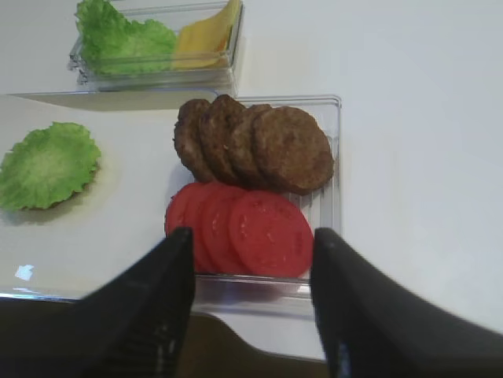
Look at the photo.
With 79 mm more along my pointing direction, would I still be short of the tomato slice located at [269, 231]? Reply YES or NO.
YES
side-to-side offset of the tomato slice located at [269, 231] from fingertips
(Unit: millimetres) Number only. Use signs: + is right.
+16
